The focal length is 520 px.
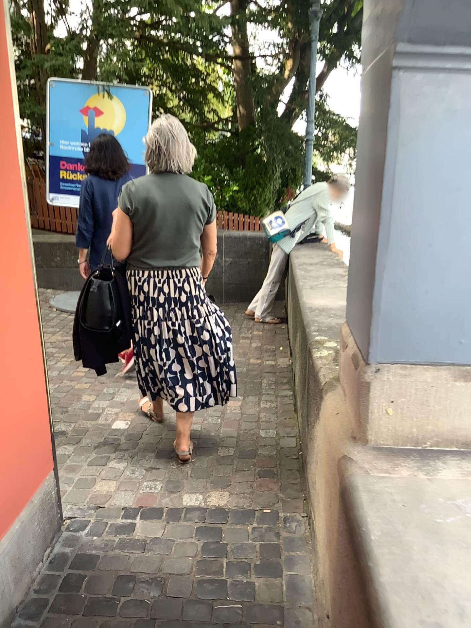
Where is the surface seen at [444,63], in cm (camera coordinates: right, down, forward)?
(45, -53, 114)

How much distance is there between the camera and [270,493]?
236 centimetres

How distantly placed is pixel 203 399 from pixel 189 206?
0.95 m

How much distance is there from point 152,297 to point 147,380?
0.44 metres

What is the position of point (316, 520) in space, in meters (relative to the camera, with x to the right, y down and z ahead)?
(0.27, 0.69, 1.70)

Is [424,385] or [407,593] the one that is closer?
[407,593]

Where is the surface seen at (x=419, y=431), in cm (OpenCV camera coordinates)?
(49, 33, 139)

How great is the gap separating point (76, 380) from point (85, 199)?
1.25 meters

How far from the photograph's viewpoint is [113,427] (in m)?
2.98

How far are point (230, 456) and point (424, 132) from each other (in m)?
1.95

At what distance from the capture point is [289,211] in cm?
491

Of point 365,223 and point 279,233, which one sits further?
point 279,233

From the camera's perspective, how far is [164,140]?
7.77 feet

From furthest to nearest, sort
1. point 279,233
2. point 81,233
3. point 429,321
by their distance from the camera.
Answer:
point 279,233 > point 81,233 > point 429,321

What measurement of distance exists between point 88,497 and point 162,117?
1.74 metres

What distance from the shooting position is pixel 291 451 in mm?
2715

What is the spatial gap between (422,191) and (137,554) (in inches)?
63.8

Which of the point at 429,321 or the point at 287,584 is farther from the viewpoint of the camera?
the point at 287,584

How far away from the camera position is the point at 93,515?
7.16 feet

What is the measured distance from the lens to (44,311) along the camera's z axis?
491 centimetres

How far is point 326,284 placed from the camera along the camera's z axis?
11.3 ft

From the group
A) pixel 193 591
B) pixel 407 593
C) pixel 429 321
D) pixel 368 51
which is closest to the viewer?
pixel 407 593

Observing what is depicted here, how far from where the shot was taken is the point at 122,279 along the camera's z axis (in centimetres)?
247
